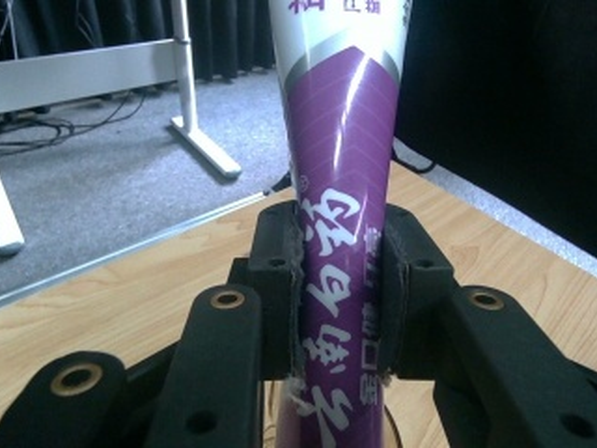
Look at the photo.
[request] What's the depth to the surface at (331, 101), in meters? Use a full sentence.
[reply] In this image, the depth of the surface at (331, 101) is roughly 0.086 m.
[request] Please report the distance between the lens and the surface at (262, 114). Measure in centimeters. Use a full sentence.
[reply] The range from the camera to the surface at (262, 114) is 192.9 cm.
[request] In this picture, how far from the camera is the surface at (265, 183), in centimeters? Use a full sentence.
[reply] Measured from the camera, the surface at (265, 183) is 149.7 cm away.
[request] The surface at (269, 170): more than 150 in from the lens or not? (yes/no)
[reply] No.
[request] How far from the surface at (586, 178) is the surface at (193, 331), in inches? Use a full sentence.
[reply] Measured point to point, the surface at (193, 331) and the surface at (586, 178) are 47.4 in apart.
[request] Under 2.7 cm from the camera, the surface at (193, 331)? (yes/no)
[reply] No.
